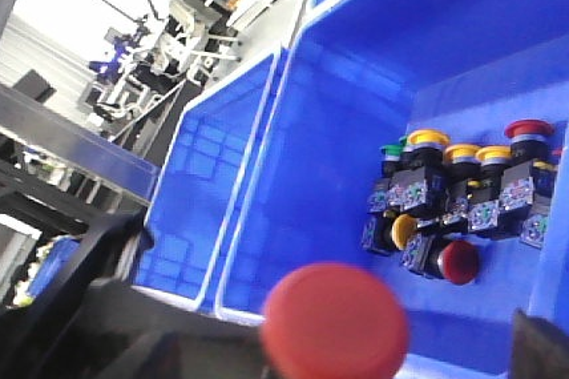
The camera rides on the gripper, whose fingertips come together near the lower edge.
Question: How far is the glossy red round-capped button at <333, 329> from where the picture was taken?
Answer: approx. 159 mm

Question: How far should the hand move laterally to line up with the glossy red round-capped button at <333, 329>?
Answer: left by 3 mm

